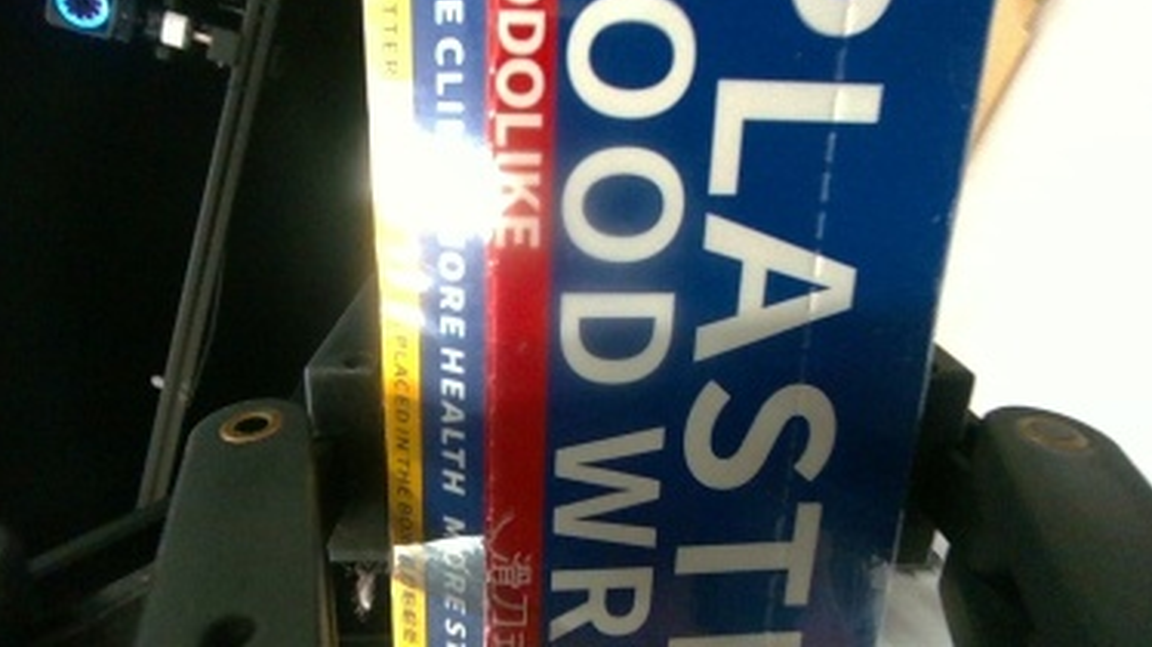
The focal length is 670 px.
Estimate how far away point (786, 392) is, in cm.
6.8
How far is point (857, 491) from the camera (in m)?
0.072
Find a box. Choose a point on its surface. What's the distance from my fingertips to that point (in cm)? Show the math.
Where the fingertips would meet: at (590, 315), depth: about 11.2 cm
Box: at (673, 278), depth: about 6.4 cm
Forward = object depth - fingertip depth = 6.4 - 11.2 = -4.8 cm
Right of the fingertips: about 0.4 cm
Down from the fingertips: about -0.6 cm
Straight-line distance = sqrt(forward^2 + right^2 + down^2) = sqrt((-4.8)^2 + 0.4^2 + (-0.6)^2) = 4.9 cm
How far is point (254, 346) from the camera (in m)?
1.085
